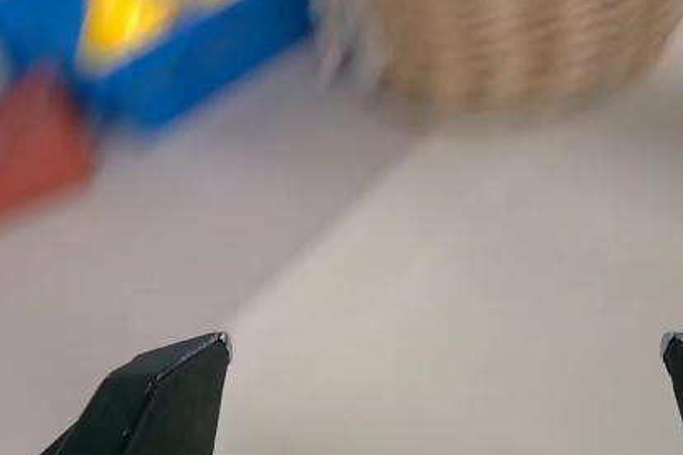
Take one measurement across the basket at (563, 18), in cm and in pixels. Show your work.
Actual size ≈ 17.4 cm
Edge pixels: (372, 18), (680, 18)
Size in pixels = 680 - 372 = 308 px
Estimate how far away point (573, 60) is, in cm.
33.8
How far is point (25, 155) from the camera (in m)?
0.400
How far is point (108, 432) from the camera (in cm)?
6.8
